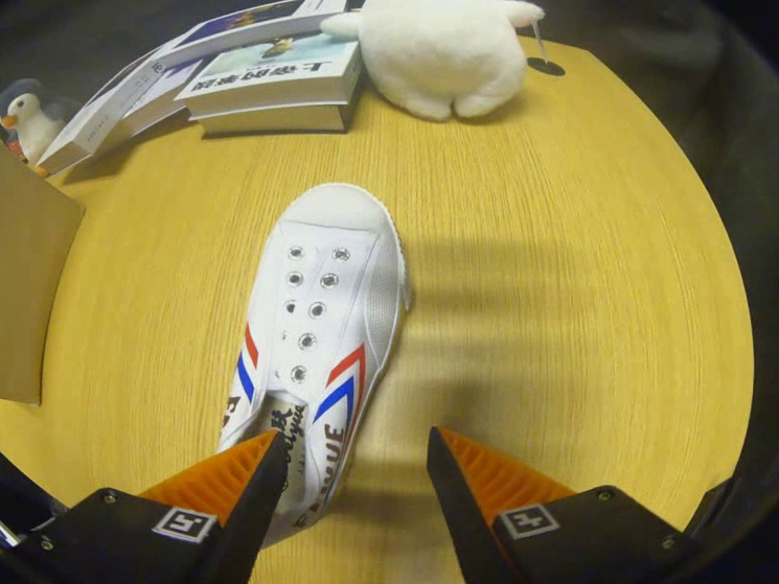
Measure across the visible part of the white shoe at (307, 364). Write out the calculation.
Physical span ≈ 7.7 cm
Opposite edges: (241, 343), (377, 387)
Span in the image = sqrt((377 - 241)^2 + (387 - 343)^2) = 143 px
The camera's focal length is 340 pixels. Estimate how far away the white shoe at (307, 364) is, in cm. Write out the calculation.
Distance = focal length * physical span / span in the image = 340 * 7.7 / 143 = 18.3 cm
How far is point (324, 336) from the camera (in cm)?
16.7
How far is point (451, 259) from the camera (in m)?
0.227
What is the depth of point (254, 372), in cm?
16.8
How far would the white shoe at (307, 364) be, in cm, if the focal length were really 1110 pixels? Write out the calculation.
Distance = focal length * physical span / span in the image = 1110 * 7.7 / 143 = 59.8 cm
